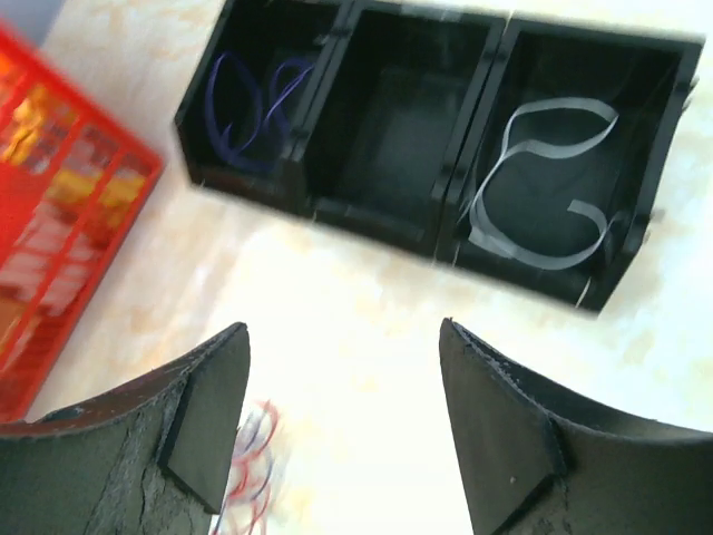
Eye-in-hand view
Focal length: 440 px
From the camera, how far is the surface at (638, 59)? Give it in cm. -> 28.9
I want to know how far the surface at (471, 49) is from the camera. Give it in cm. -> 34.0
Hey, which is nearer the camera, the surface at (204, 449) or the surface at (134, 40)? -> surface at (204, 449)
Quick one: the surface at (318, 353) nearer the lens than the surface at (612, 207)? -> no
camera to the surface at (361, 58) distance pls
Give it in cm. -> 36.5
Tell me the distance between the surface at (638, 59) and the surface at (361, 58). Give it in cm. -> 20.3
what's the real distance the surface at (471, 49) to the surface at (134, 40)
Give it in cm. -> 40.4
